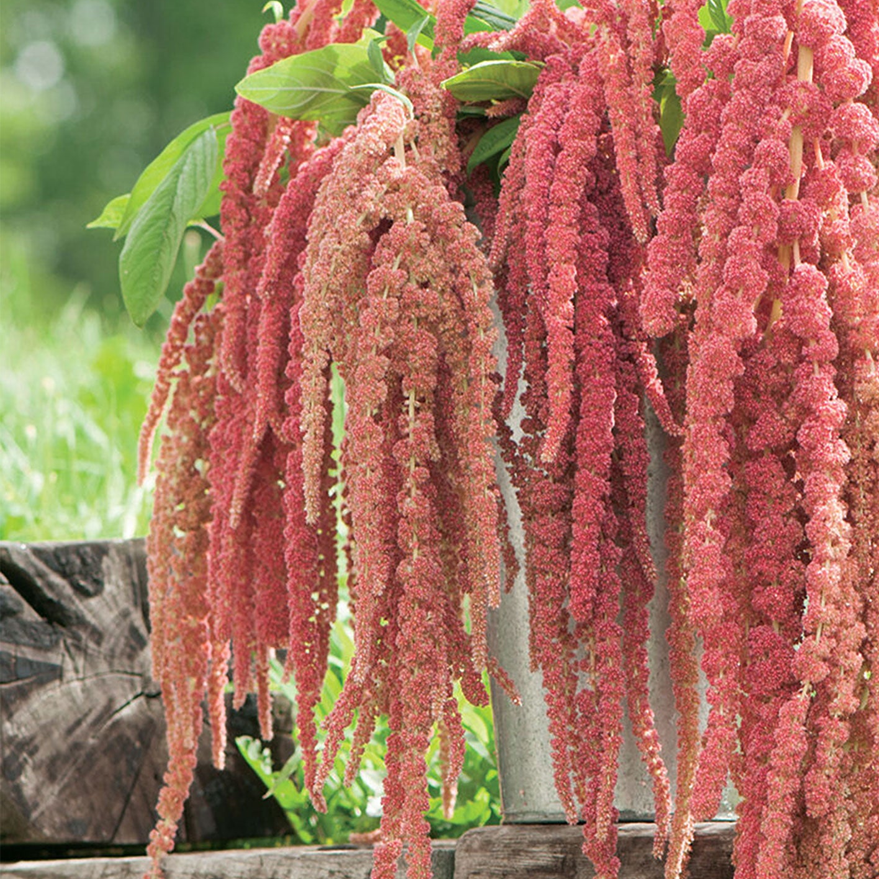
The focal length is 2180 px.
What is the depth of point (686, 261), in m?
1.135
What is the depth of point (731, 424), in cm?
113.6
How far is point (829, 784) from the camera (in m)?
1.088
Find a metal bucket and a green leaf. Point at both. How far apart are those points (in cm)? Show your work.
Metal bucket: pixel (531, 711), depth ≈ 135.8 cm
Green leaf: pixel (166, 225), depth ≈ 146.1 cm
Difference in the image plane ≈ 39.8 cm
Depth difference = 146.1 − 135.8 = 10.3 cm
Distance = √(difference in the image plane² + depth difference²) = √(39.8² + 10.3²) = 41.1 cm
